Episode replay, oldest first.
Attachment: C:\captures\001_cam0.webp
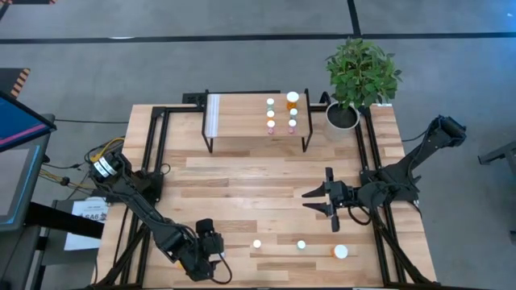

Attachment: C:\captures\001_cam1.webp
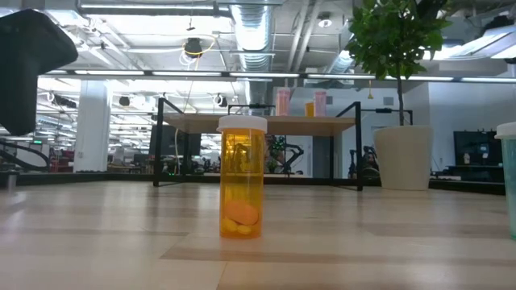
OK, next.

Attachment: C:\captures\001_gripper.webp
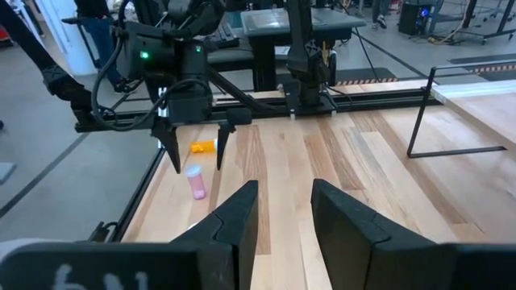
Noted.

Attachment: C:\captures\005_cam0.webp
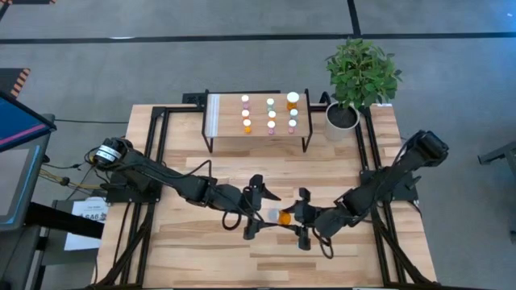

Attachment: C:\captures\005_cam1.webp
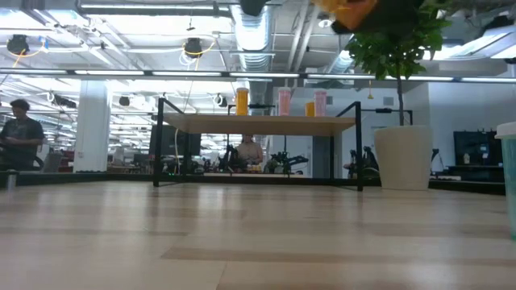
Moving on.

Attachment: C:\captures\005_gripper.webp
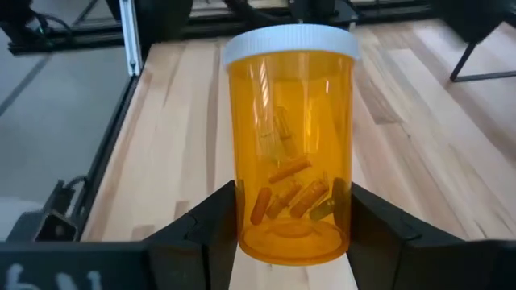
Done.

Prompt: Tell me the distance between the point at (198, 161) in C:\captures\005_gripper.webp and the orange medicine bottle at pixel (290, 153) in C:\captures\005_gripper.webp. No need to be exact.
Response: Around 28 cm.

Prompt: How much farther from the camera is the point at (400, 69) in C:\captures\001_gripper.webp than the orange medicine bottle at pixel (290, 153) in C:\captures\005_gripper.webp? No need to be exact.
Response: 321 cm.

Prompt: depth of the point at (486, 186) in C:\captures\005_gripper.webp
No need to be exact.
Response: Around 29 cm.

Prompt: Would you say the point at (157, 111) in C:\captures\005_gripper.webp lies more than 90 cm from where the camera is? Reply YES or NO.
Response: NO.

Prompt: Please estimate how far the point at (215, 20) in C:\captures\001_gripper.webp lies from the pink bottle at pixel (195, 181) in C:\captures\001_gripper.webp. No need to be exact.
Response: Around 26 cm.

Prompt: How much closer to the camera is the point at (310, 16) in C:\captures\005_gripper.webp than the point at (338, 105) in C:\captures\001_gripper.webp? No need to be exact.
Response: 16 cm.

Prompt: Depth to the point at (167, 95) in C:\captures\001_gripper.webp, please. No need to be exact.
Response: Around 37 cm.

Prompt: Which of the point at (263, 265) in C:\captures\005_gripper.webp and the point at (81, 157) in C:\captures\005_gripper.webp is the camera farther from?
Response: The point at (81, 157) in C:\captures\005_gripper.webp.

